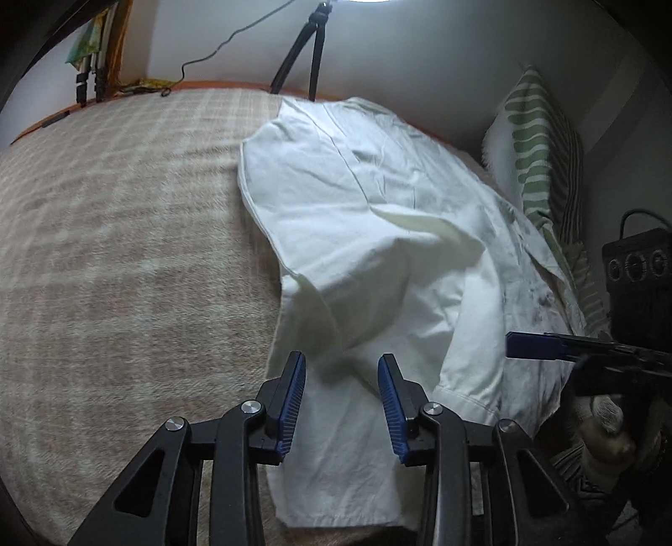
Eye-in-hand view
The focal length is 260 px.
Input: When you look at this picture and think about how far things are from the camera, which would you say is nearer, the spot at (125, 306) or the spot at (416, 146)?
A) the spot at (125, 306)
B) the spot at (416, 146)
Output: A
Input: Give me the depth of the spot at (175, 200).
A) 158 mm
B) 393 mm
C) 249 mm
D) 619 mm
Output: A
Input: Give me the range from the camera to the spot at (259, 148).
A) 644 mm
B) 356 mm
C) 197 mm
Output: C
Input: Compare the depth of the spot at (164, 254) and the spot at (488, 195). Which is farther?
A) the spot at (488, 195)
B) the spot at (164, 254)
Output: A
